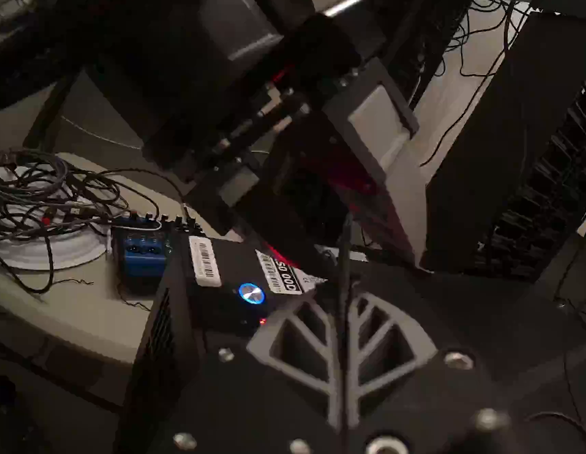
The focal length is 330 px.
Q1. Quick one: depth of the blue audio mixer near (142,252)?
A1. 457 mm

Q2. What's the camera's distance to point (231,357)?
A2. 79 mm

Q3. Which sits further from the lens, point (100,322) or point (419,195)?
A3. Point (100,322)

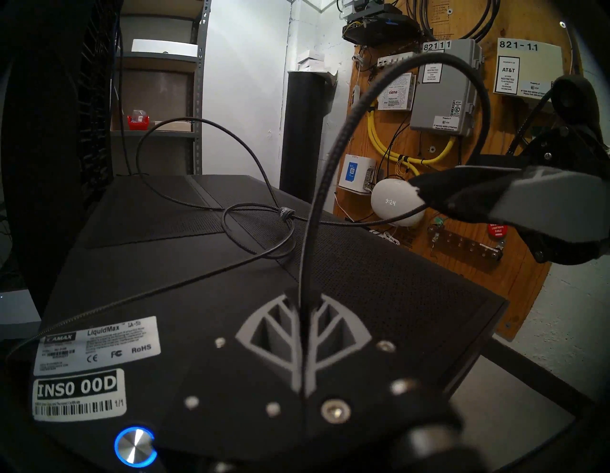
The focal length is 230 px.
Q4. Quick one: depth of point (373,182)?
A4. 1293 mm

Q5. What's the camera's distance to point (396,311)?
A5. 160 mm

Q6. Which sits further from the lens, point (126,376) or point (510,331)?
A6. Point (510,331)

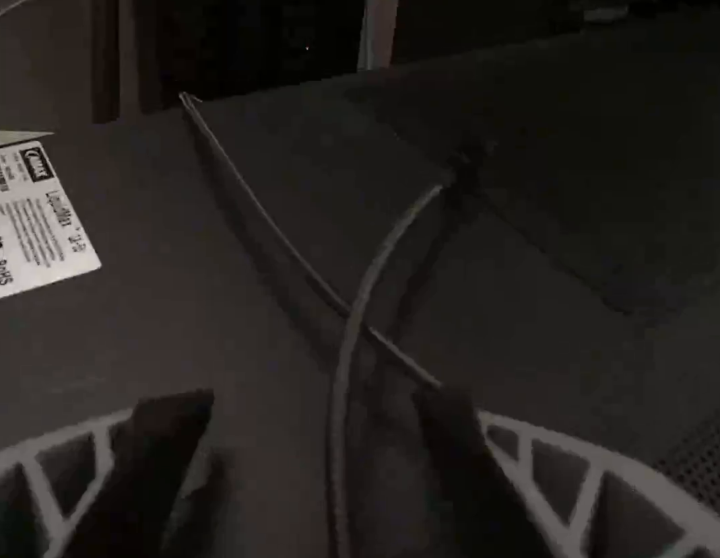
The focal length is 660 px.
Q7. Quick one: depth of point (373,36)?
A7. 1178 mm

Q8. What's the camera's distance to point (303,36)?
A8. 1036 mm

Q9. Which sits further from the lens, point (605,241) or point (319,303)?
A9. Point (605,241)

